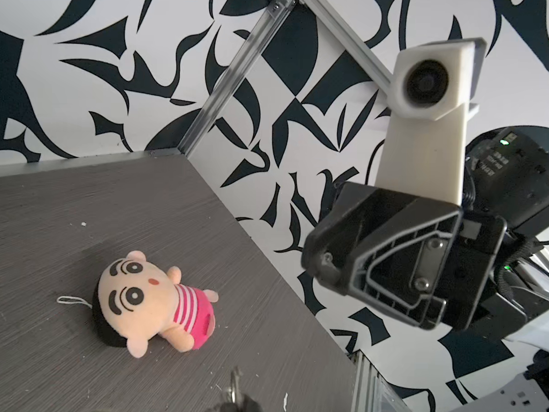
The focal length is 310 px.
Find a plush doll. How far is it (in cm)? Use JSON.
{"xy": [143, 306], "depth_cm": 38.3}
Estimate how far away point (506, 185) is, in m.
0.207
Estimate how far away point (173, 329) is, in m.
0.435
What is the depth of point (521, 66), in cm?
55.3
